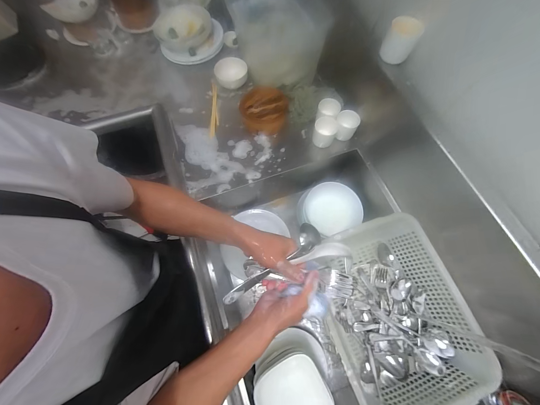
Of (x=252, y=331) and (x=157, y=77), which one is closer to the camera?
(x=252, y=331)

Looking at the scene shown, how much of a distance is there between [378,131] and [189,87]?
0.674m

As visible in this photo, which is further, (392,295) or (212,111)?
(212,111)

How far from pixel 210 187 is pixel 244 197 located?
0.388ft

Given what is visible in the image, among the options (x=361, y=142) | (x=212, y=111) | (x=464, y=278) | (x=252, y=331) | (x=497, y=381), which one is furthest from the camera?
(x=212, y=111)

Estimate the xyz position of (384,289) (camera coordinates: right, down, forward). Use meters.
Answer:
(0.305, 0.233, 0.613)

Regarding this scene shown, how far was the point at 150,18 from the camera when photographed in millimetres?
970

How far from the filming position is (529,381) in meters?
0.455

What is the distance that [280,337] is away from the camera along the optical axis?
64.9cm

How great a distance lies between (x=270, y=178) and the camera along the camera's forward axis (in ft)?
2.247

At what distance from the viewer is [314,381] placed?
525 mm

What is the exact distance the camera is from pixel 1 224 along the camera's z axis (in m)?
0.171

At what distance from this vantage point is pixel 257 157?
700mm

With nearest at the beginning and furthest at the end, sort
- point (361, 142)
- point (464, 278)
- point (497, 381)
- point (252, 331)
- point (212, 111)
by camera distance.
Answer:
point (252, 331) < point (497, 381) < point (464, 278) < point (361, 142) < point (212, 111)

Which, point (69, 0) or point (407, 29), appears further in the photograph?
point (69, 0)

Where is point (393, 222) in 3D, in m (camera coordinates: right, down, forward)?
(0.313, 0.050, 0.581)

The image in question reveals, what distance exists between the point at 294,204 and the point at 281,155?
0.715 ft

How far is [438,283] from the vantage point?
1.824ft

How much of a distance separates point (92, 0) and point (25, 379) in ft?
4.104

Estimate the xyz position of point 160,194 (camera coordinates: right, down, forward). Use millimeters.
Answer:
(-196, -15, 410)

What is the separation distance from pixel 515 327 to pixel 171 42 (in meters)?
1.303

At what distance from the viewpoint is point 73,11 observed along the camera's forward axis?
2.718 feet

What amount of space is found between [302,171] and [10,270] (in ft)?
2.160
